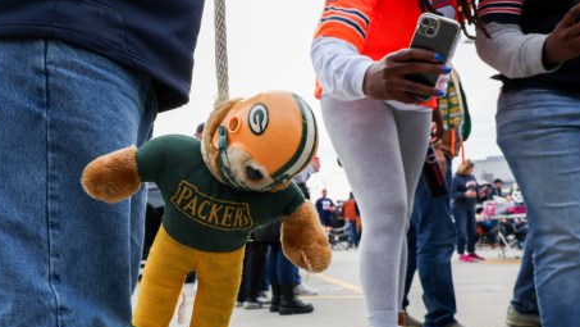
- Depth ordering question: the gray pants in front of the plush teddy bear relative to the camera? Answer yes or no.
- no
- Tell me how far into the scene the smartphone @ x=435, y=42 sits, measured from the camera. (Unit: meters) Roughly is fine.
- 1.4 m
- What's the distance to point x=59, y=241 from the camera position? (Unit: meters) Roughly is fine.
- 1.2 m
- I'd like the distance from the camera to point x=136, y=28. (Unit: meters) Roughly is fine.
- 1.2 m
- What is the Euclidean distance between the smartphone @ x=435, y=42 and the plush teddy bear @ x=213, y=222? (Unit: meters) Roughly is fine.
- 0.6 m
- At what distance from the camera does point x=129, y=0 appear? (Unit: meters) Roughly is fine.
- 1.2 m
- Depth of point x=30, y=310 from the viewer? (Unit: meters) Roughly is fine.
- 1.2 m
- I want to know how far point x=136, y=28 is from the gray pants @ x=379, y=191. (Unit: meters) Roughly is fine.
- 1.0 m
